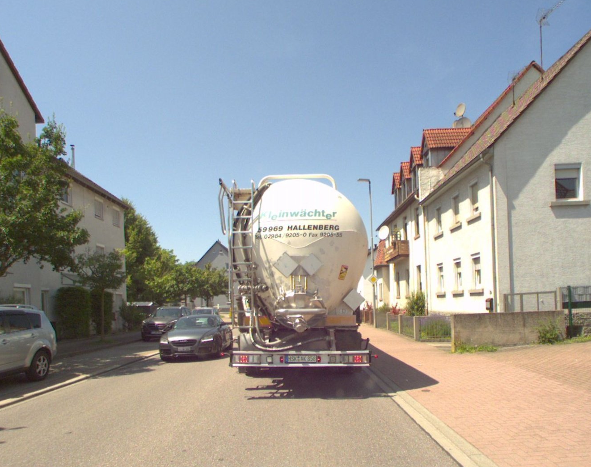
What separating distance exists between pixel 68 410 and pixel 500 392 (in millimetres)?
6840

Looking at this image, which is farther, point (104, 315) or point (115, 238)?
point (115, 238)

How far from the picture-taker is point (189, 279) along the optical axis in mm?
31463

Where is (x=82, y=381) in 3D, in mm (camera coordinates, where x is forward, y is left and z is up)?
(9557, 4938, -3371)

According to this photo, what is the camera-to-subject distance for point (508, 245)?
15.7 metres

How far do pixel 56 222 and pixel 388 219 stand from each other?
24146 millimetres

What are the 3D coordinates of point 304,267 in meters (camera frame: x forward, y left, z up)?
(7.04, -0.14, -0.56)

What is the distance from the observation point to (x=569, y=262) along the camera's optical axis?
15.5m

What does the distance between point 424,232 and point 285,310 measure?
63.4ft

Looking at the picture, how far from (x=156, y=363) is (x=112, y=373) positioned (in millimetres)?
1767

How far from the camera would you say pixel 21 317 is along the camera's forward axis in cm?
925

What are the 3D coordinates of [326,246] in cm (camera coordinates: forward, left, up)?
(724, -50, -24)

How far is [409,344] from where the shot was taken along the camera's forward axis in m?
14.5

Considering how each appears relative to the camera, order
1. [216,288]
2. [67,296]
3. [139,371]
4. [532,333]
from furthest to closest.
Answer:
[216,288], [67,296], [532,333], [139,371]

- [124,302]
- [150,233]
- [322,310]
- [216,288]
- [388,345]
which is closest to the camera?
[322,310]

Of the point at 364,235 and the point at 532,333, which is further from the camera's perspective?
the point at 532,333

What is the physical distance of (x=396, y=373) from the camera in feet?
29.4

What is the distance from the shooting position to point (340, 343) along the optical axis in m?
7.21

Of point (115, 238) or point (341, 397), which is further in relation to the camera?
point (115, 238)

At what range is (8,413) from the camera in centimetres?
652

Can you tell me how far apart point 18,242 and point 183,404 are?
6912 mm

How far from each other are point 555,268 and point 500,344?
5.59m

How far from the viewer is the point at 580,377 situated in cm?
703
